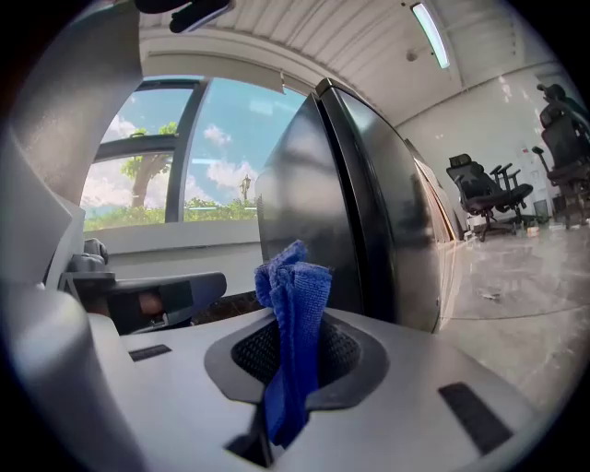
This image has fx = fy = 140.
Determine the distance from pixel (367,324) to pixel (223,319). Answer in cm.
57.0 cm
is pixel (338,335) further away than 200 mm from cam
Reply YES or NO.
NO
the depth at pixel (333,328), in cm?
7.3 cm
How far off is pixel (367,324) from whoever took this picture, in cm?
7.1 cm
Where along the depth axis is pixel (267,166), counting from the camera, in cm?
34.1 cm
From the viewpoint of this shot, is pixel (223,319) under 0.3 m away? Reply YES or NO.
NO
